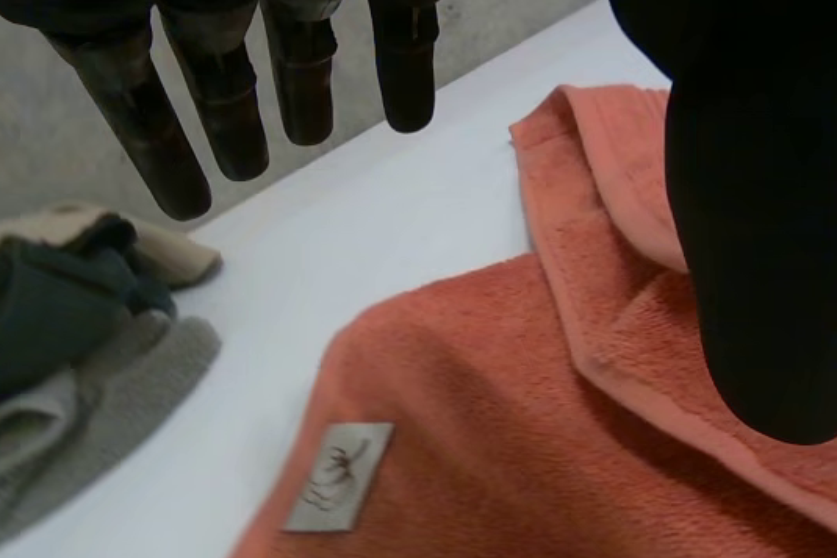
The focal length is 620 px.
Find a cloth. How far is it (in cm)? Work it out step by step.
Position in the image: (22, 457)
Endpoints: (30, 392), (90, 482)
Size in pixels = √((90 - 30)² + (482 - 392)²) = 108 px
Real size ≈ 5.5 cm
Distance = focal length × real size / size in pixels = 620 × 5.5 / 108 = 31.6 cm
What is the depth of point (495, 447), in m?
0.219
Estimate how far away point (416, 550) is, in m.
0.201
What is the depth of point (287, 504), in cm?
24.4
